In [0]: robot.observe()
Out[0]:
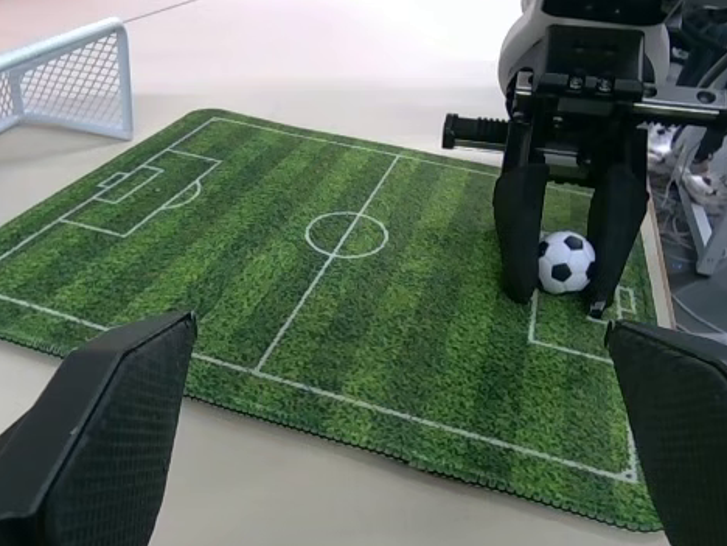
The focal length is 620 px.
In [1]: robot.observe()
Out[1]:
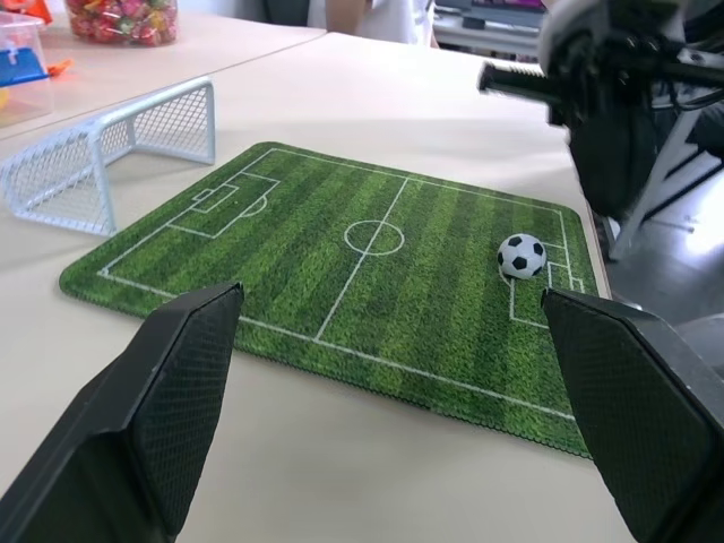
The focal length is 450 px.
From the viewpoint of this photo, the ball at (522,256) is 0.217 m away.
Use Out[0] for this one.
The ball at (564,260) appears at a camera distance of 0.214 m.
